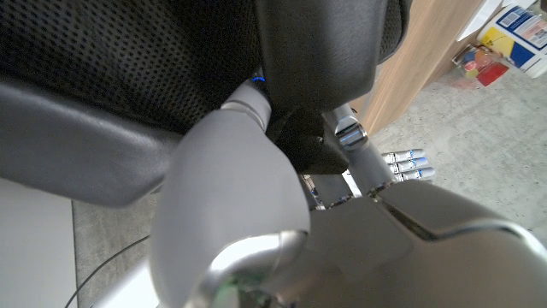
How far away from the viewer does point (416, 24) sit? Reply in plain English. I'd say 360 millimetres.
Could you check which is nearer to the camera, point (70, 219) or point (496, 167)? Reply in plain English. Point (496, 167) is the nearer one.
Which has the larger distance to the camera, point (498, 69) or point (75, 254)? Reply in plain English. Point (75, 254) is the more distant one.
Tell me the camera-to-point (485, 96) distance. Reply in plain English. Point (485, 96) sits about 763 millimetres away.
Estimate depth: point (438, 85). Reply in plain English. 819 millimetres, roughly.
